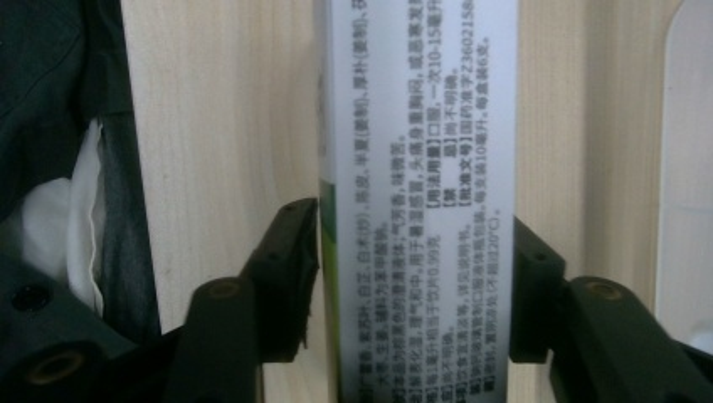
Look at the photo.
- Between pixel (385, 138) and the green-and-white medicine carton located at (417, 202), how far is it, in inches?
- 0.5 inches.
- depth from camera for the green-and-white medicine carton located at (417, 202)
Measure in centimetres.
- 7.2 centimetres.
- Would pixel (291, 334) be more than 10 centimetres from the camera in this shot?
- No.
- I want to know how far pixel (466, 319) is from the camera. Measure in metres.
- 0.075 metres.
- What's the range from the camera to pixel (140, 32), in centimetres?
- 13.2 centimetres.
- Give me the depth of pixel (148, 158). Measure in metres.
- 0.139 metres.
